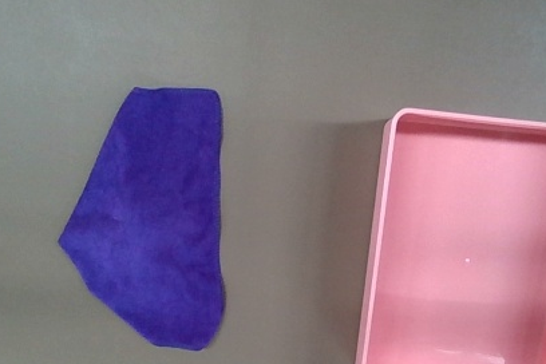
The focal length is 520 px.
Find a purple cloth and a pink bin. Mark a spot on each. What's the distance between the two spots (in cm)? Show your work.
Purple cloth: at (141, 236), depth ≈ 57.2 cm
Pink bin: at (503, 222), depth ≈ 57.5 cm
Difference in the image plane ≈ 40.3 cm
Depth difference = 57.5 − 57.2 = 0.3 cm
Total distance = √(difference in the image plane² + depth difference²) = √(40.3² + 0.3²) = 40.3 cm
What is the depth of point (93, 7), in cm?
51.7
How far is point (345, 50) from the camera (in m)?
0.53
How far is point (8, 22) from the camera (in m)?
0.52
